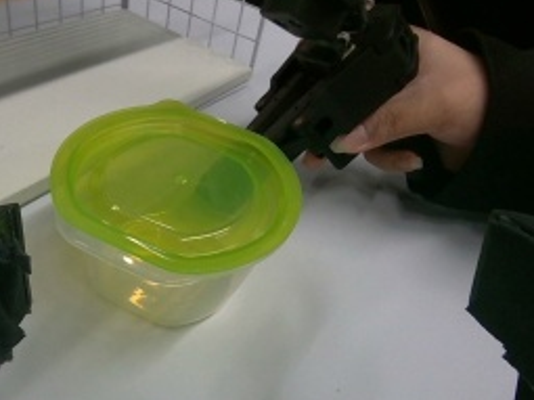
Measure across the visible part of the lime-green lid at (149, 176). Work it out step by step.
Actual size ≈ 10.1 cm
Edge pixels: (64, 142), (288, 232)
Apparent size = √((288 − 64)² + (232 − 142)²) = 241 px
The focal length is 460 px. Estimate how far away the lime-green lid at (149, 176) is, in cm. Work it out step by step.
Distance = focal length × actual size / apparent size = 460 × 10.1 / 241 = 19.3 cm
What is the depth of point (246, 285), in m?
0.236
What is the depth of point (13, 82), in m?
0.312
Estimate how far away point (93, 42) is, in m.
0.377
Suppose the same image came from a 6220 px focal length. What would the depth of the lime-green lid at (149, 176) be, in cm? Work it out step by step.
Distance = focal length × actual size / apparent size = 6220 × 10.1 / 241 = 260.7 cm
